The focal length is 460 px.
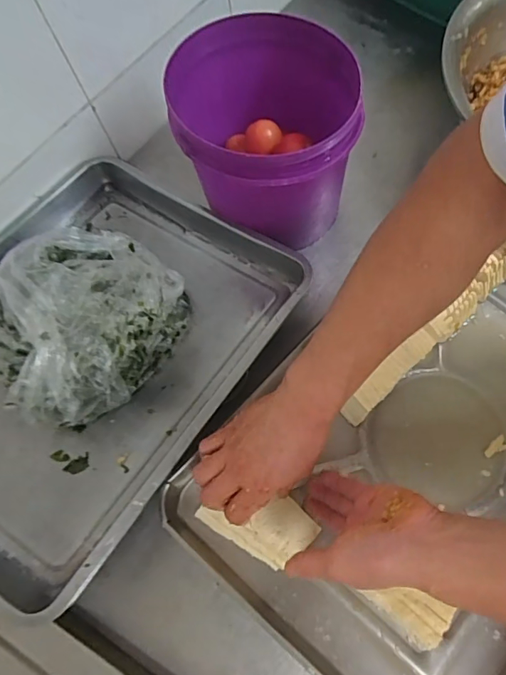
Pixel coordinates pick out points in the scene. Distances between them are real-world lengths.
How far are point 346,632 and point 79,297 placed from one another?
1.526ft

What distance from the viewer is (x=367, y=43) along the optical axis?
87.0 centimetres

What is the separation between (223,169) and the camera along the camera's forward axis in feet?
1.75

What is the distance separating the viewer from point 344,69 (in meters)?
0.59

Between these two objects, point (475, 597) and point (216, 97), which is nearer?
point (475, 597)

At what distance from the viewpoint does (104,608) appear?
20.77 inches

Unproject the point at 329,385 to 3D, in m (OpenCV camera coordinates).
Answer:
(0.077, 0.047, 0.412)

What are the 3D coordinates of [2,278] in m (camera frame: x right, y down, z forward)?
(-0.243, -0.054, 0.533)

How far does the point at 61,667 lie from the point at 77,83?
0.68 m

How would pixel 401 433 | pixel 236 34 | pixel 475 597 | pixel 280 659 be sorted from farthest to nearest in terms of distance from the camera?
pixel 236 34 > pixel 401 433 > pixel 280 659 > pixel 475 597

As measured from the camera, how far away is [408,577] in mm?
336

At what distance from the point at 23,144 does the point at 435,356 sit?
0.59 metres

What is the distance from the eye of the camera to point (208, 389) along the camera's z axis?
0.57m

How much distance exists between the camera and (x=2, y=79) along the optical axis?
2.016ft

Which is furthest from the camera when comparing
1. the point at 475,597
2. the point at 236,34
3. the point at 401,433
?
the point at 236,34

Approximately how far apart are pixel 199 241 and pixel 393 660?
0.57m

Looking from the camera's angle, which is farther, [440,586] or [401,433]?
[401,433]

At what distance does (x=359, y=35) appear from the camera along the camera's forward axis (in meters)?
0.88

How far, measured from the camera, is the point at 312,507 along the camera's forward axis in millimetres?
504

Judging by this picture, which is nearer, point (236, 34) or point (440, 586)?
point (440, 586)

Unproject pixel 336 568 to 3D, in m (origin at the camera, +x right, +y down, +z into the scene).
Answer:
(0.075, 0.195, 0.363)

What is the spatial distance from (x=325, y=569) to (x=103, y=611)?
291 mm

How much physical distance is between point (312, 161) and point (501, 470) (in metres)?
0.43
